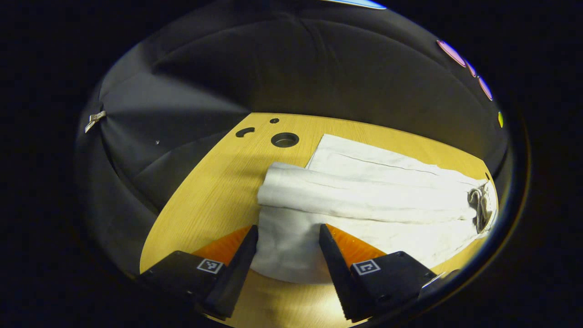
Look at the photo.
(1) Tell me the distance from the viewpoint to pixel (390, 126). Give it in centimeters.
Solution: 31.7 centimeters.
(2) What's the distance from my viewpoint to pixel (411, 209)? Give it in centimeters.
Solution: 13.3 centimeters.
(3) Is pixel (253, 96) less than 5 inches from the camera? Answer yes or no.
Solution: No.
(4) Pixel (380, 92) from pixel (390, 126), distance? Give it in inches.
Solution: 5.0 inches.
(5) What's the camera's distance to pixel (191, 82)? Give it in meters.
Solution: 0.251 meters.
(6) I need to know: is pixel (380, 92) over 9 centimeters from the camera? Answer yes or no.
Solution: Yes.
